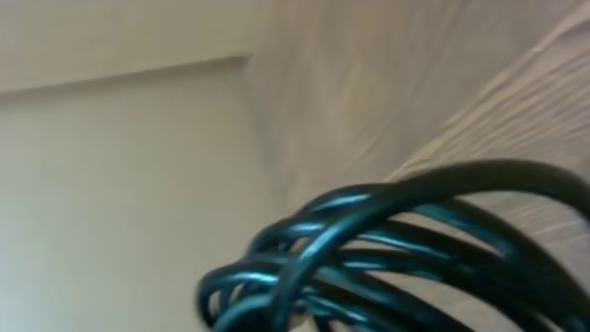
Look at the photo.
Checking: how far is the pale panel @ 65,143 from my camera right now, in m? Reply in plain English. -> The pale panel @ 65,143 has a depth from the camera of 0.901 meters.
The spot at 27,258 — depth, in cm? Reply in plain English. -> The distance from the camera to the spot at 27,258 is 82.5 centimeters.
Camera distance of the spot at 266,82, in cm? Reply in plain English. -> The spot at 266,82 has a depth from the camera of 89.8 centimeters.
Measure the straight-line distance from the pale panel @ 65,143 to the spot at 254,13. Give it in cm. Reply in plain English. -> The pale panel @ 65,143 and the spot at 254,13 sit about 41.3 centimeters from each other.
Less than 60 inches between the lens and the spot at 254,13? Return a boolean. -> true
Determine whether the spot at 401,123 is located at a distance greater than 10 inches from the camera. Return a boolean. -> true
